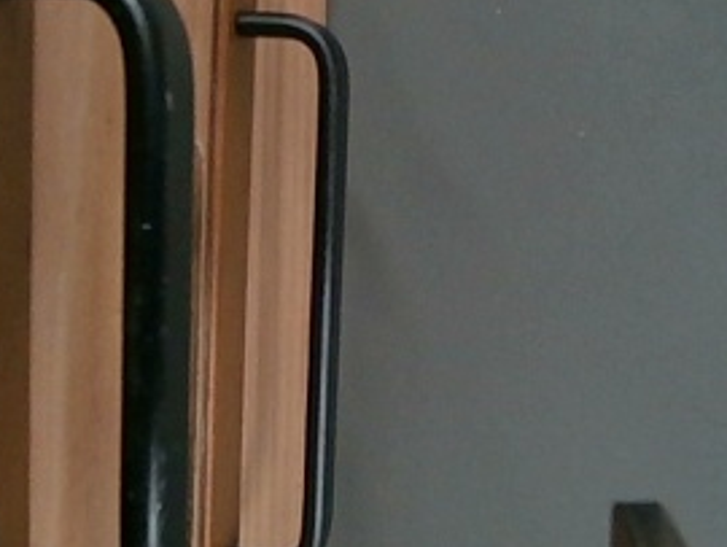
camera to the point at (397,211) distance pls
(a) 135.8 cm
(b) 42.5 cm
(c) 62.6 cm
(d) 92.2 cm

(b)

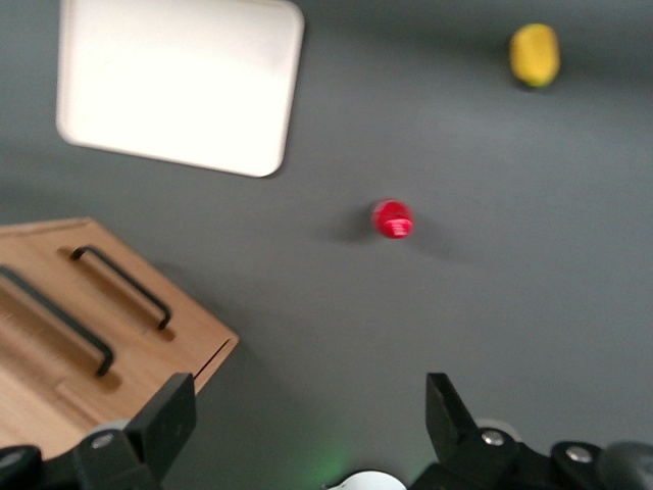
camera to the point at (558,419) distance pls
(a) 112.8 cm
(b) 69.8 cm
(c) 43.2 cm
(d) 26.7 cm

(b)

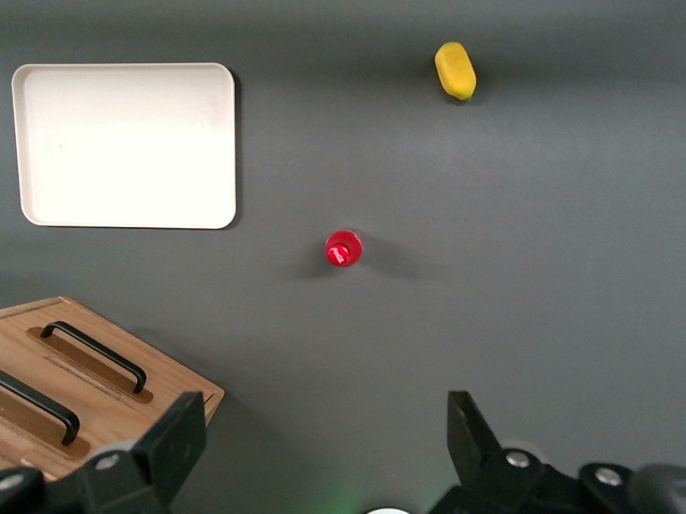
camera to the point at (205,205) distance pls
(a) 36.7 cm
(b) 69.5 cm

(b)

